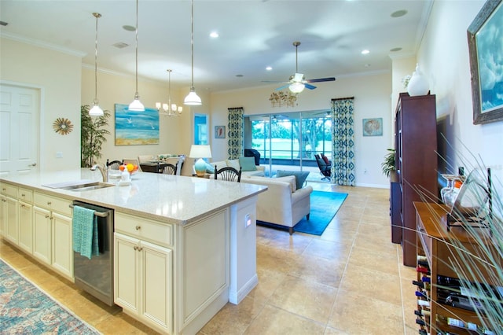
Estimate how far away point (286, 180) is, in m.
4.070
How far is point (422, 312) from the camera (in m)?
1.564
